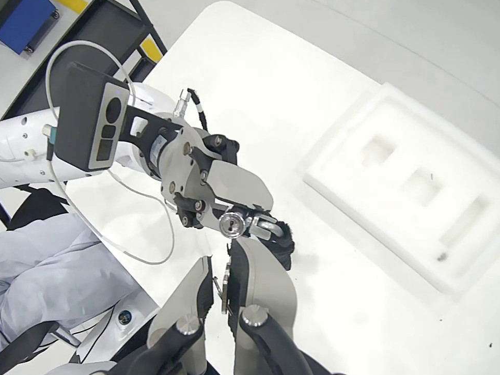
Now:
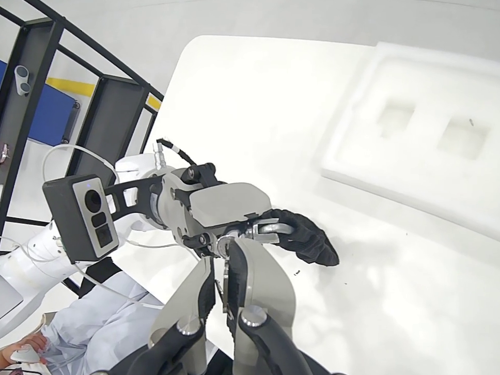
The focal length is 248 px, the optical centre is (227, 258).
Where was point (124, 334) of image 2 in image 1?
[59, 280]
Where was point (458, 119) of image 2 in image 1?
[423, 170]
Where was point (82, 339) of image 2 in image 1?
[6, 276]
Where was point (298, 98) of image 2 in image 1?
[302, 102]
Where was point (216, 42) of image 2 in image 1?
[241, 16]
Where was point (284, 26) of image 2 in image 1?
[299, 26]
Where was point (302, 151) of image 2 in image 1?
[292, 151]
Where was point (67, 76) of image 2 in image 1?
out of view
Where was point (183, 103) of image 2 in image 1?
[189, 61]
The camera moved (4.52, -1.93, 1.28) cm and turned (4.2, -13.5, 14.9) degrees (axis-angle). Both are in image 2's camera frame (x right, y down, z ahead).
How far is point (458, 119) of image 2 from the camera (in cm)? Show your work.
In image 1: (423, 170)
Lens distortion: too large to triangulate
Depth ≈ 30.0 cm
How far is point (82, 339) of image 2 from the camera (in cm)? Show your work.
In image 1: (6, 276)
Lens distortion: too large to triangulate
Depth ≈ 76.1 cm
